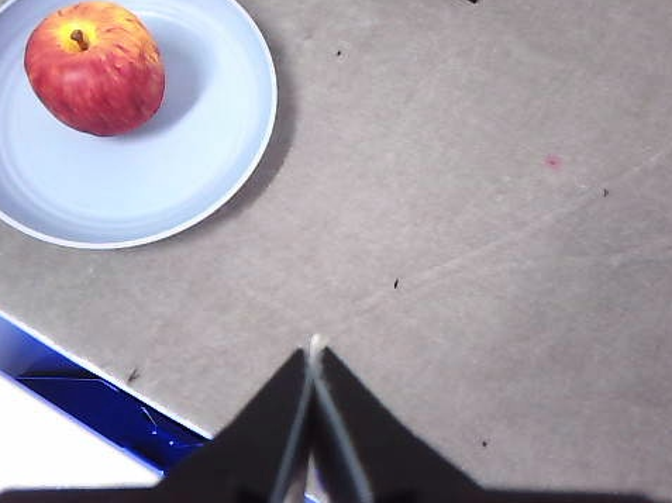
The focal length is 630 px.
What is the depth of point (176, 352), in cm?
36.9
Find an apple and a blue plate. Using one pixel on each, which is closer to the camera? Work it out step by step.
Apple: at (93, 64), depth ≈ 33.0 cm
Blue plate: at (71, 188), depth ≈ 39.1 cm
Comparison: 33.0 < 39.1
Closer to the camera: apple
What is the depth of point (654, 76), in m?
0.432
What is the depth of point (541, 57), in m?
0.435
